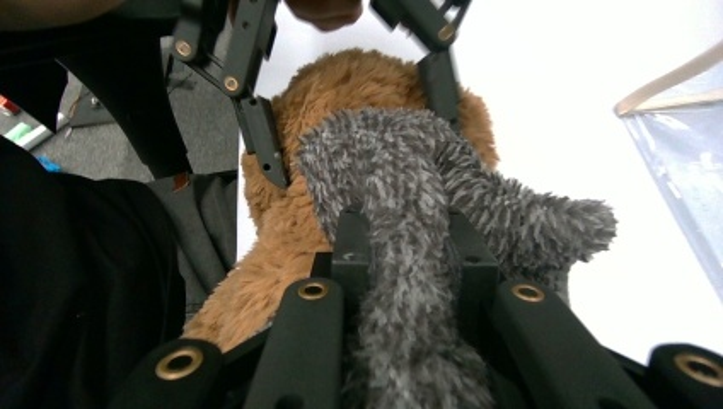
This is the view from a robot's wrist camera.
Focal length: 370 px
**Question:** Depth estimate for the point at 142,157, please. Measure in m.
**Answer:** 0.511 metres

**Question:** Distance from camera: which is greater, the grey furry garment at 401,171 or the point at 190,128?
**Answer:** the point at 190,128

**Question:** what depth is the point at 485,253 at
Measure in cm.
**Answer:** 7.7 centimetres

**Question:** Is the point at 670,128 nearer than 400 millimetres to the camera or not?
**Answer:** yes

